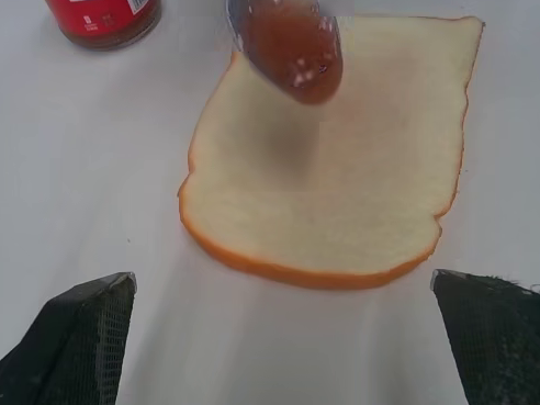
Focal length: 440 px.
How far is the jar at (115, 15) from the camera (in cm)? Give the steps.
True span ≈ 5.2 cm
Endpoints: (54, 15), (159, 15)
Span in the image = 159 − 54 = 105 px
Distance from the camera = focal length × true span ÷ span in the image = 440 × 5.2 ÷ 105 = 21.8 cm
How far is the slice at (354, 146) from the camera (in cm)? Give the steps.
True span ≈ 10.3 cm
Endpoints: (199, 121), (460, 163)
Span in the image = √((460 − 199)² + (163 − 121)²) = 264 px
Distance from the camera = focal length × true span ÷ span in the image = 440 × 10.3 ÷ 264 = 17.2 cm
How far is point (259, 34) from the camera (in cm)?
11.0
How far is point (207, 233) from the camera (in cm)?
15.8
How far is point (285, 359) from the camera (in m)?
0.145
